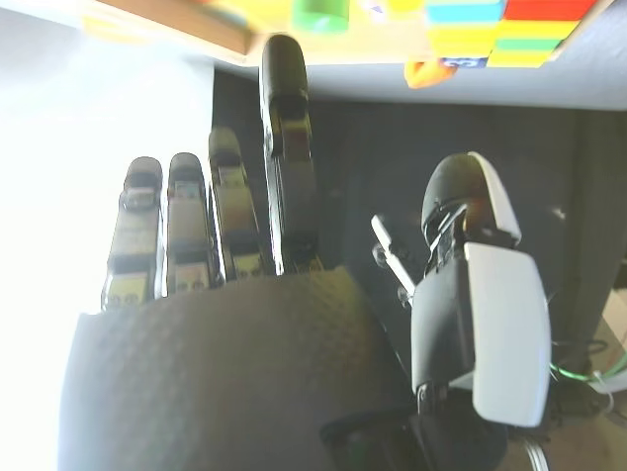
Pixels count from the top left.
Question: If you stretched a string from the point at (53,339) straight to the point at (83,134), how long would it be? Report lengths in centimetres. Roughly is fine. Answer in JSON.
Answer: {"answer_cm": 26}

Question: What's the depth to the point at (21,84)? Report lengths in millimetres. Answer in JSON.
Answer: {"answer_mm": 314}

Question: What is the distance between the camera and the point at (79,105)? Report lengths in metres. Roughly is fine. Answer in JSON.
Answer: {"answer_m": 0.35}

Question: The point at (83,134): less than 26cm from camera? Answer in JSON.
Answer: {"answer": false}

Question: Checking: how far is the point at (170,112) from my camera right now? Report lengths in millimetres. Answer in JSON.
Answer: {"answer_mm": 408}

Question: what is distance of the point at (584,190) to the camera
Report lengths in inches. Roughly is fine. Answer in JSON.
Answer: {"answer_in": 29}

